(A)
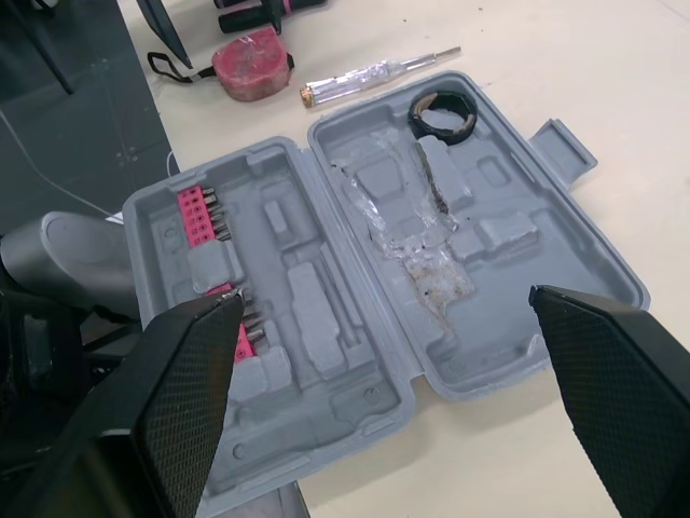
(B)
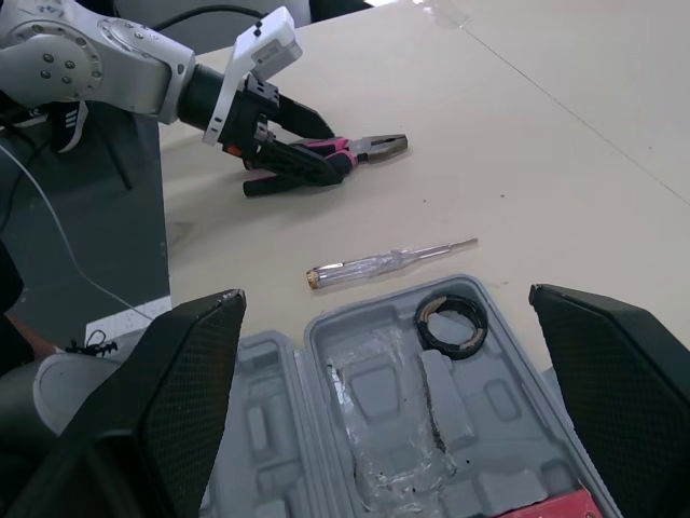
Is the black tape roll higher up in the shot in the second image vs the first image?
no
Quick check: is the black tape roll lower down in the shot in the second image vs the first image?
yes
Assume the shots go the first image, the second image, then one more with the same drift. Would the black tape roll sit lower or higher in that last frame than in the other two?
lower
